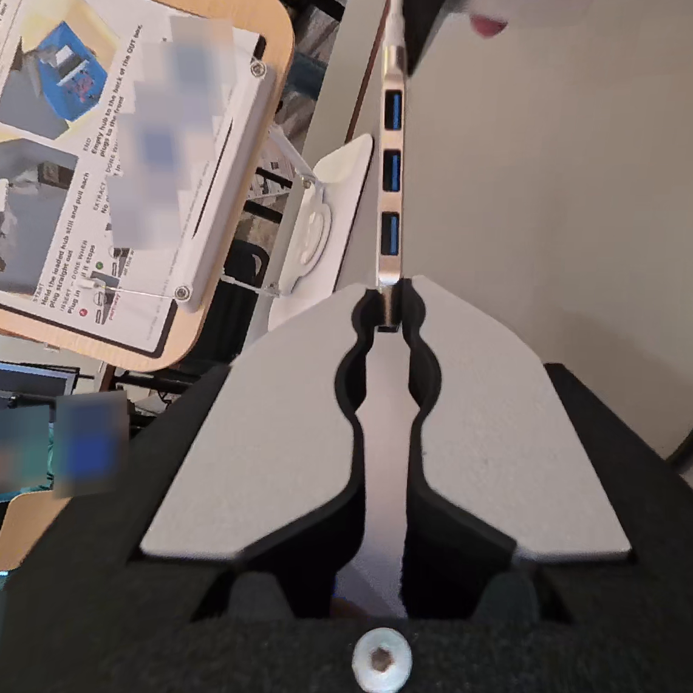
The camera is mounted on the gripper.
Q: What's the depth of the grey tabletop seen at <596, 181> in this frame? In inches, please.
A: Around 9.2 in.
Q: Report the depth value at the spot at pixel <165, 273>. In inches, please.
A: Around 16.6 in.
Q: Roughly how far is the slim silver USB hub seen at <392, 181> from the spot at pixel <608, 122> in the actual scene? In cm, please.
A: Looks like 17.1 cm.
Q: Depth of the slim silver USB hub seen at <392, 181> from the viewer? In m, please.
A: Approximately 0.136 m.
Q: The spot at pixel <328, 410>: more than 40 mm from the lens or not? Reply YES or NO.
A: YES
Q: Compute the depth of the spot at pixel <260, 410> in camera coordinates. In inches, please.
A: That's 3.4 in.
